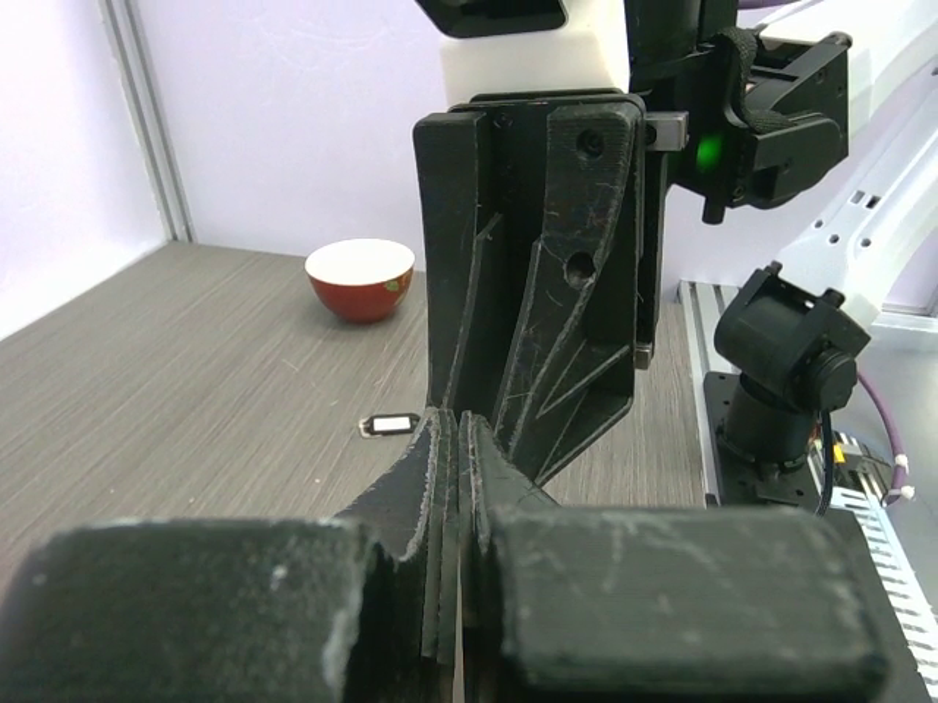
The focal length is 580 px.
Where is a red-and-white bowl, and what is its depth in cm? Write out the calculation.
Position in the image: (356, 270)
Endpoints: (311, 281), (409, 281)
Apparent span = 409 − 311 = 98 px
Real span ≈ 10.1 cm
Distance from the camera = focal length × real span / apparent span = 580 × 10.1 / 98 = 59.8 cm
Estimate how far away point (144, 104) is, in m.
0.753
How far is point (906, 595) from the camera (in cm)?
36.3
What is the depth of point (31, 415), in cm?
49.6
